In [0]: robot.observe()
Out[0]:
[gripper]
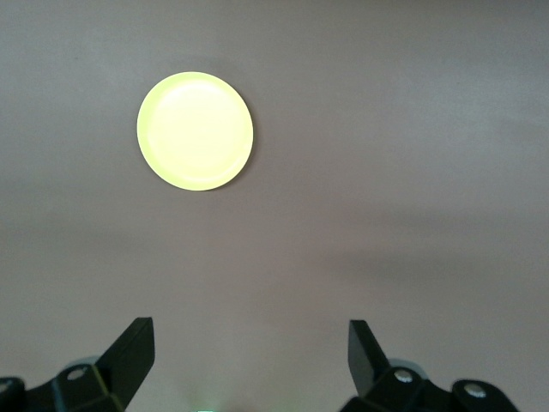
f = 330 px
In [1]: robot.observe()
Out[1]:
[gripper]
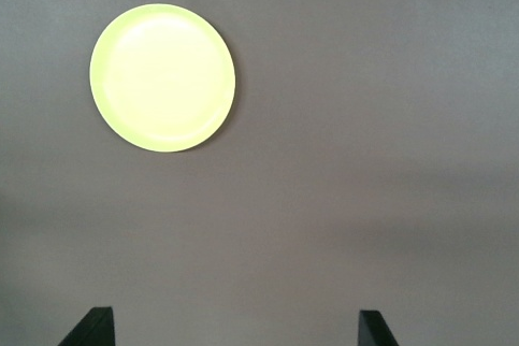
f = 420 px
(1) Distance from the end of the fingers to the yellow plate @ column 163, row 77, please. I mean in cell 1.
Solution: 17.1 inches
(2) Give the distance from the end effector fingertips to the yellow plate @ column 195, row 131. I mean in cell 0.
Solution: 17.1 inches
